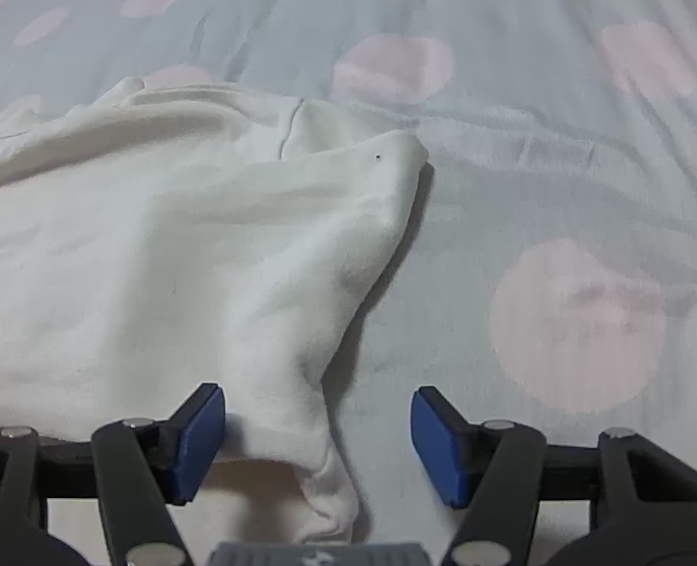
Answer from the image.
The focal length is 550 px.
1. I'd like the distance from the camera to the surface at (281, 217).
0.228 m.
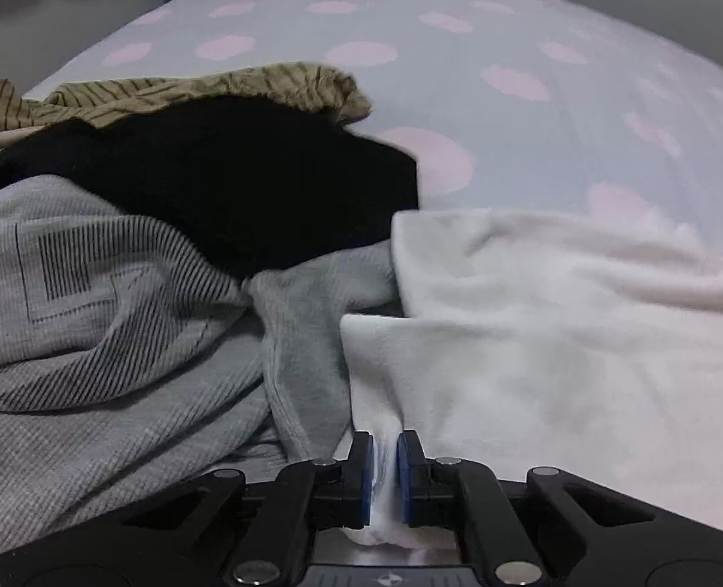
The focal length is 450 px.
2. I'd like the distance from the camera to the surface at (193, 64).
0.387 m.
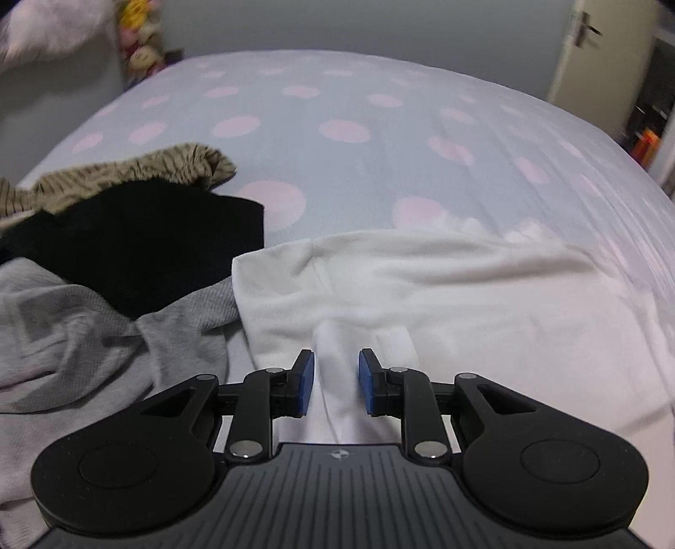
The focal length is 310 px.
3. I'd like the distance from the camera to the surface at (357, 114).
0.430 m.
